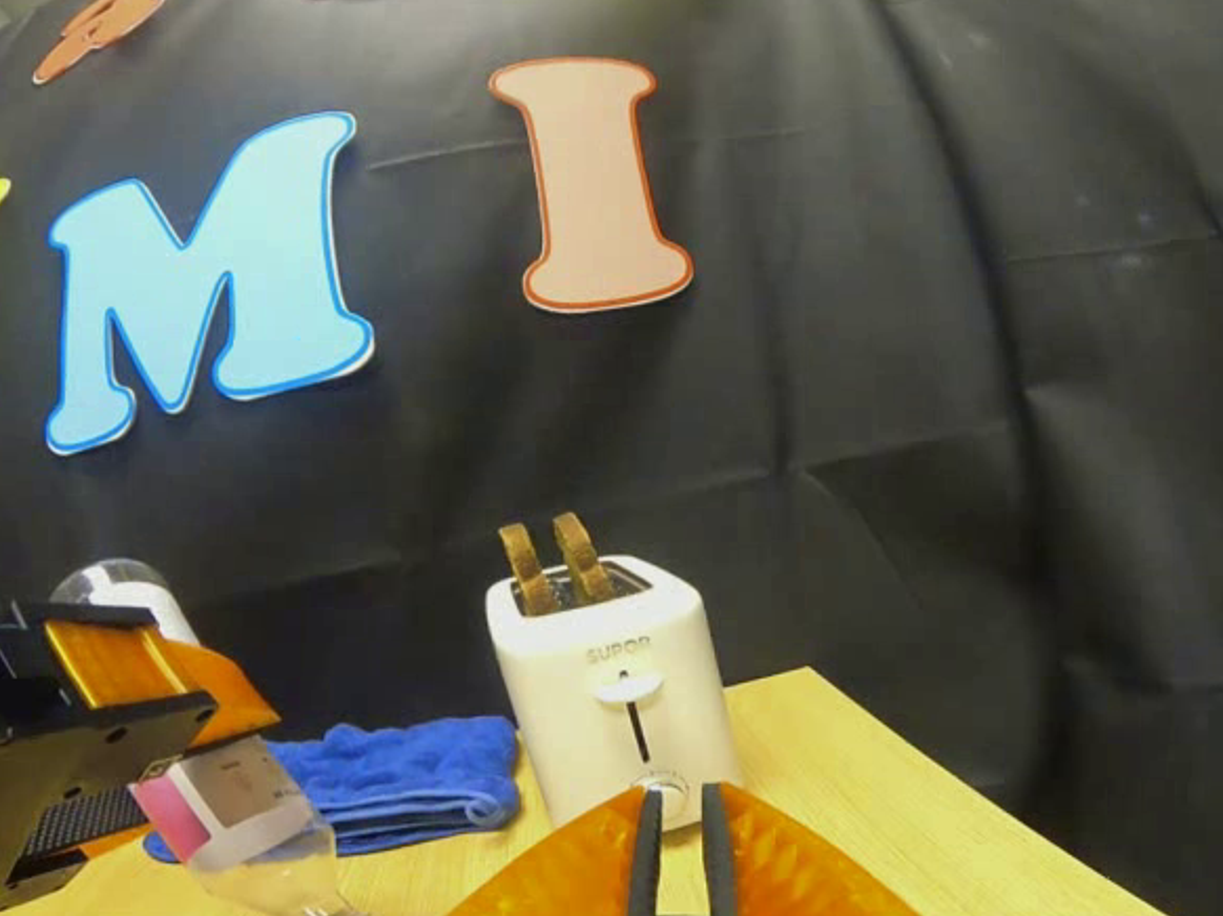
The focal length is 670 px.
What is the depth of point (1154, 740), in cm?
38.4
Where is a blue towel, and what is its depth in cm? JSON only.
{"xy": [412, 782], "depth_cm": 40.8}
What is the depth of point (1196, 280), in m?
0.347
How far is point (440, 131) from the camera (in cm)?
50.9
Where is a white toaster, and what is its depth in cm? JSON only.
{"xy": [610, 662], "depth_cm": 34.0}
